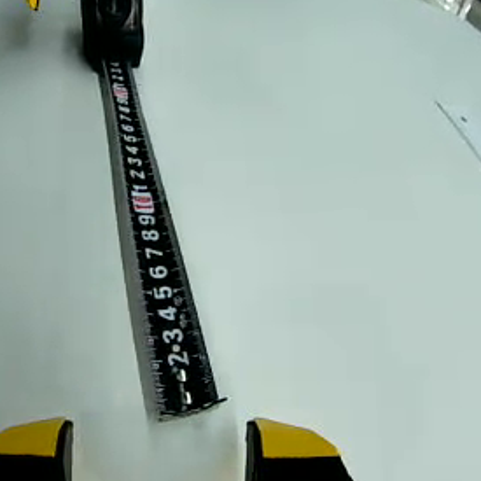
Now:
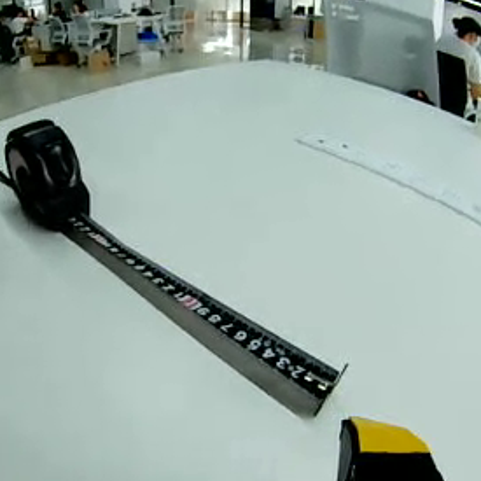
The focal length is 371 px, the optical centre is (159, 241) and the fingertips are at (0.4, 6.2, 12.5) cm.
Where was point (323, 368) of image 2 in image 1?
[206, 378]
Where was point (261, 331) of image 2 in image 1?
[183, 282]
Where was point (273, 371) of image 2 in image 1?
[150, 341]
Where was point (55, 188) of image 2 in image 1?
[102, 25]
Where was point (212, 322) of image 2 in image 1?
[142, 238]
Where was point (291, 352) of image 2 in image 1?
[191, 330]
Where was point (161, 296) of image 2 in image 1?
[122, 181]
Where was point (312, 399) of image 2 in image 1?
[162, 403]
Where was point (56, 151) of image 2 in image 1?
out of view
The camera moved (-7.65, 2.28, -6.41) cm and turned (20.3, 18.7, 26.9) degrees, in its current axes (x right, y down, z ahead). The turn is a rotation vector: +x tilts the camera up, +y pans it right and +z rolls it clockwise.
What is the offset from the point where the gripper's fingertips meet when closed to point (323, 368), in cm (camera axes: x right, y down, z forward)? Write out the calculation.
Same point in image 1: (206, 378)
Lens distortion: large, but it mostly cancels out here
Corrected for the turn = (206, 378) rotated by (-20.3, -18.7, -26.9) degrees = (188, 532)
Parallax in y = 532 − 368 = 164 px
Pixels from centre = 532 − 241 = 291 px
Depth = (focal length × move down − pixels from centre × move ahead) / parallax = (371 × 2.28 − 291 × (-6.41)) / 164 = (845.88 − (-1865.31)) / 164 = 2711.19 / 164 = 16.5 cm
Right of the camera ≈ 8.2 cm
Down from the camera ≈ 6.4 cm
From the fingertips = (right, down, depth) − fingertips = (8.2, 6.4, 16.5) − (0.4, 6.2, 12.5) = (7.8, 0.2, 4.0) cm
Between the fingers? no
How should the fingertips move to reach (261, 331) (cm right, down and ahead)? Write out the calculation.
Same point in image 1: (183, 282)
Lens distortion: small
Corrected for the turn = (183, 282) rotated by (-20.3, -18.7, -26.9) degrees = (111, 438)
Parallax in x = 111 − 261 = -150 px
Pixels from centre = 111 − 159 = -48 px
Depth = (focal length × move right − pixels from centre × move ahead) / parallax = (371 × (-7.65) − (-48) × (-6.41)) / (-150) = (-2838.15 − 307.68) / (-150) = -3145.83 / (-150) = 21.0 cm
Right of the camera ≈ 6.0 cm
Down from the camera ≈ 5.3 cm
From the fingertips = (right, down, depth) − fingertips = (6.0, 5.3, 21.0) − (0.4, 6.2, 12.5) = (5.6, -0.9, 8.5) cm
Between the fingers? no
